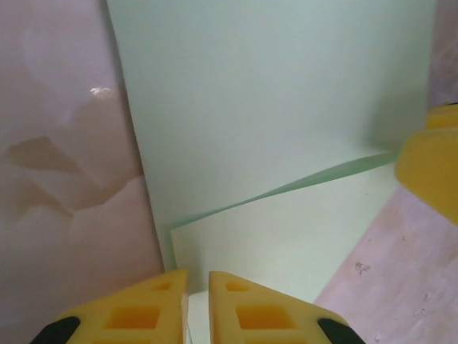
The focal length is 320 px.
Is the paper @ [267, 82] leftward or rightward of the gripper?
right
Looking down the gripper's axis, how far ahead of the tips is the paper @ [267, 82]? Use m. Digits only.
0.030
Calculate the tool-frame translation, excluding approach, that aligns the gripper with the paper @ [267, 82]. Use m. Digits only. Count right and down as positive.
[0.021, -0.054]
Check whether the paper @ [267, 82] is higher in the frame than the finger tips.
yes
